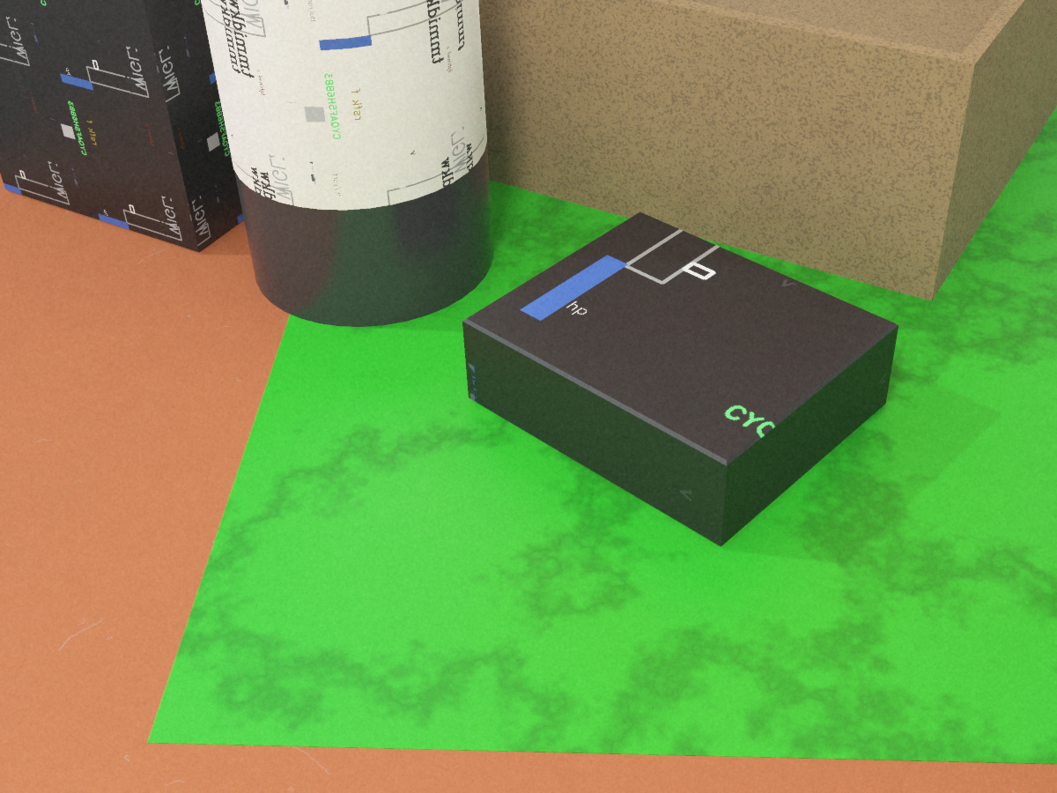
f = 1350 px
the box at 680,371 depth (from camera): 33 cm
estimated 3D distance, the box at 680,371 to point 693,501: 3 cm
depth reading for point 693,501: 32 cm
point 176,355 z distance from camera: 39 cm
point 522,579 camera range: 32 cm
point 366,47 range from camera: 35 cm
